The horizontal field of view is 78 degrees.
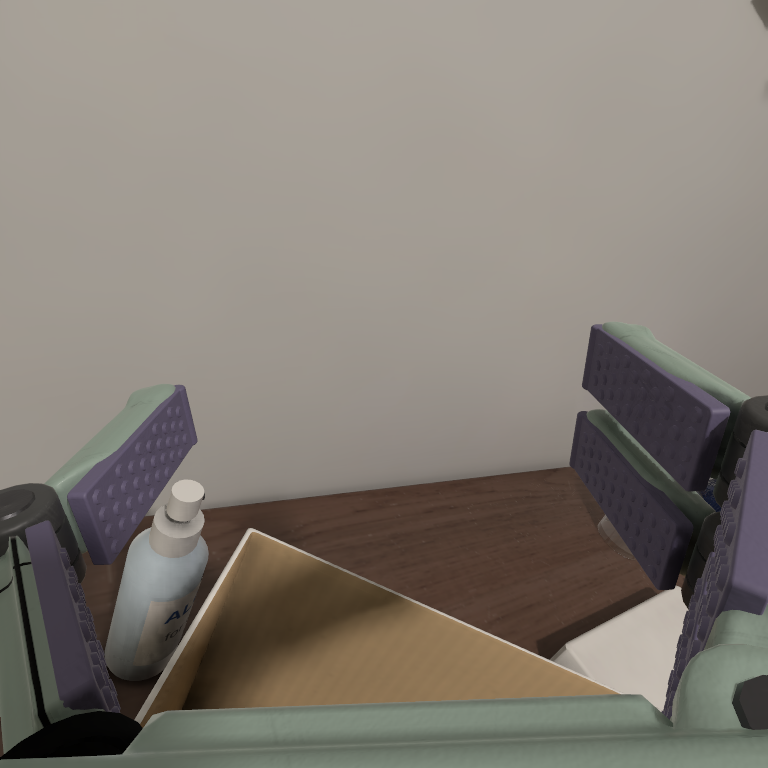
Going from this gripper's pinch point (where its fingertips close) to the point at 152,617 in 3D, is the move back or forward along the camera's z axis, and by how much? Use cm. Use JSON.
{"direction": "forward", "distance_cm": 11.8}

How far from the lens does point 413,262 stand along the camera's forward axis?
355 millimetres

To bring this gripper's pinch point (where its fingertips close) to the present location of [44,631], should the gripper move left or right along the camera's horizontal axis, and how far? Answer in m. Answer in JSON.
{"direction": "left", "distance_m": 0.045}

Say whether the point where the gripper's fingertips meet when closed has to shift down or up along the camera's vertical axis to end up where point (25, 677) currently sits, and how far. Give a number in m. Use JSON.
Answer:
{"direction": "down", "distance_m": 0.028}

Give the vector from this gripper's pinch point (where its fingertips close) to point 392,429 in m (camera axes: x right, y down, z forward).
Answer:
(0.008, 0.037, 0.338)

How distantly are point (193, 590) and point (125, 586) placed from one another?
0.033 meters

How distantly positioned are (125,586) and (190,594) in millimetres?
32

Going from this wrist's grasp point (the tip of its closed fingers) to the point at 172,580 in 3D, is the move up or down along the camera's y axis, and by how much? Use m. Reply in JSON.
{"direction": "down", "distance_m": 0.091}

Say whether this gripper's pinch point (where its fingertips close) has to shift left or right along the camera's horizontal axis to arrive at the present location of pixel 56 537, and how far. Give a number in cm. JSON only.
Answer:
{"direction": "left", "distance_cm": 5.7}

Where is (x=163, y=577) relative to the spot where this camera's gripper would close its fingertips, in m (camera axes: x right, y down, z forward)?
(-0.111, 0.089, 0.107)

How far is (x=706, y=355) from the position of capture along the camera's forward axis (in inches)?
29.78

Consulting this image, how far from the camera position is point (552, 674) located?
0.215 m

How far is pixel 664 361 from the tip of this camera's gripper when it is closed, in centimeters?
6.7

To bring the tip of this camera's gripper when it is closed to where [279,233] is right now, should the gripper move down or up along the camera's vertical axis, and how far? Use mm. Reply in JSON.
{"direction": "up", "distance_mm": 100}

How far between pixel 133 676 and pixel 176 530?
112mm

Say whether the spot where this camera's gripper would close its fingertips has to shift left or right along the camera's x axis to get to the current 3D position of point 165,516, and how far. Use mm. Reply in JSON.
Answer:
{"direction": "left", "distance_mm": 111}

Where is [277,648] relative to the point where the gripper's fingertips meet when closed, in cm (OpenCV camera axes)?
(-5.4, 12.4, 10.8)

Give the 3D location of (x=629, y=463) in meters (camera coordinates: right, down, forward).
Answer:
(0.058, 0.019, 0.113)

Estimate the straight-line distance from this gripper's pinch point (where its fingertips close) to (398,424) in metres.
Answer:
0.340

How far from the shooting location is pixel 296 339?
34.5 cm
